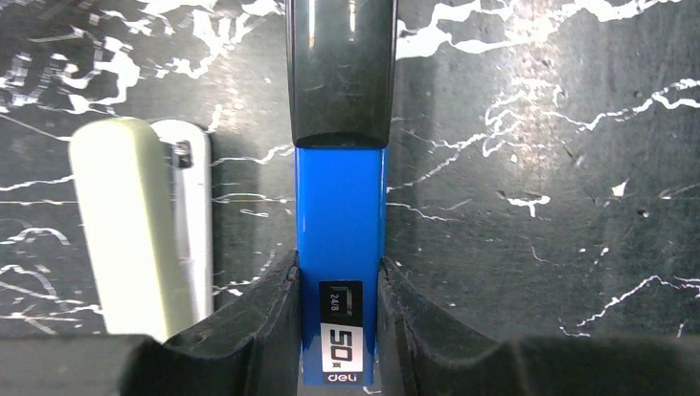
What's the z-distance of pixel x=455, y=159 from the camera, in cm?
17.6 cm.
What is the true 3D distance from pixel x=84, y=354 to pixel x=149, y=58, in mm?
194 mm
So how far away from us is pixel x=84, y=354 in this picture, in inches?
Approximately 1.3 in.
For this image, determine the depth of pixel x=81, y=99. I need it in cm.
It's about 20.2 cm away.
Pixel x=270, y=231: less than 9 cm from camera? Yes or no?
No.
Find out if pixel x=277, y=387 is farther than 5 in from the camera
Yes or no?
No.
